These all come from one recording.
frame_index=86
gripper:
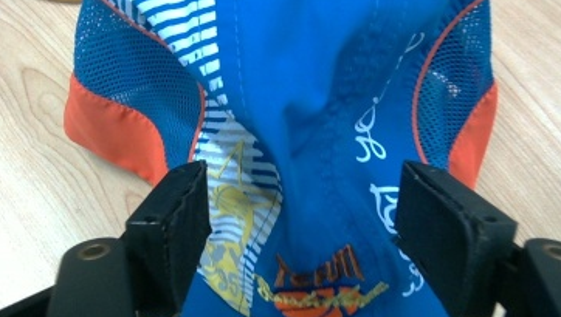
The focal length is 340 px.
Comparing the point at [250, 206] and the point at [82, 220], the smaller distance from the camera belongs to the point at [250, 206].
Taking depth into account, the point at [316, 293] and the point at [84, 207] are 0.136 m apart.
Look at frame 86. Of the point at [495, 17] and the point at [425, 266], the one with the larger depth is the point at [495, 17].
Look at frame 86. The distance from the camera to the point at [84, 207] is 0.177 m.
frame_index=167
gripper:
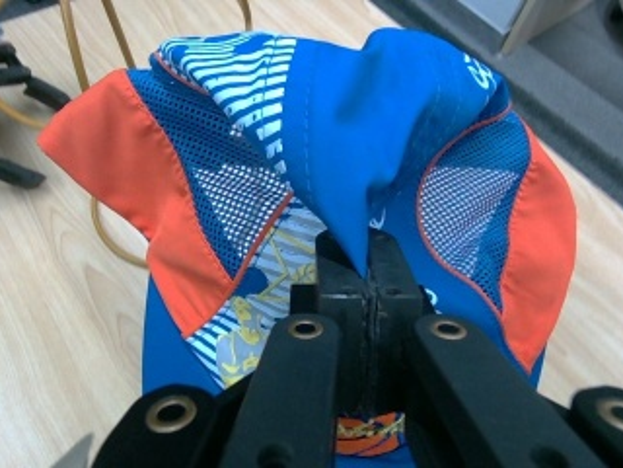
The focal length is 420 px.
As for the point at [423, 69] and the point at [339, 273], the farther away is the point at [423, 69].
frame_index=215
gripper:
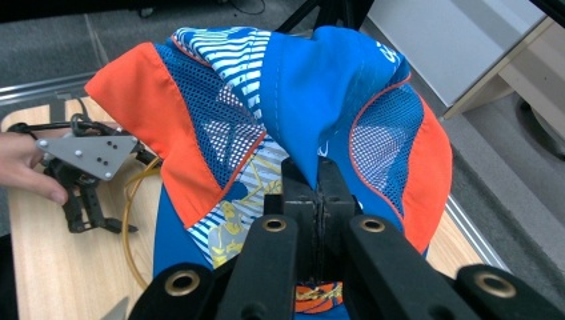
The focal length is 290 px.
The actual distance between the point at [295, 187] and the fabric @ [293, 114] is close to 0.025 m.
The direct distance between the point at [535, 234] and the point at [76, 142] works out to 1.659 m.
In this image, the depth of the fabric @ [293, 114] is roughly 0.097 m.
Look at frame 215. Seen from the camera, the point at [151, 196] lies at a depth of 0.415 m.
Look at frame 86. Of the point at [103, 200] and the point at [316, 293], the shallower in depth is the point at [316, 293].
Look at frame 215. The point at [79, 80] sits 1.233 m from the camera.
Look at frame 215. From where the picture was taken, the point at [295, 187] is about 0.089 m away.
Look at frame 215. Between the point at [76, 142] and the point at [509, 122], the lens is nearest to the point at [76, 142].
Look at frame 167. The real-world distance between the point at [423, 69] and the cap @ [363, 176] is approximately 0.037 m.
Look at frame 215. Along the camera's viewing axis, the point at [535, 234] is 1.251 m out.
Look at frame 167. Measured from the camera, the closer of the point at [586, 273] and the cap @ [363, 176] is the cap @ [363, 176].
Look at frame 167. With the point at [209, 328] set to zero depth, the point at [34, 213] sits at 0.253 m.
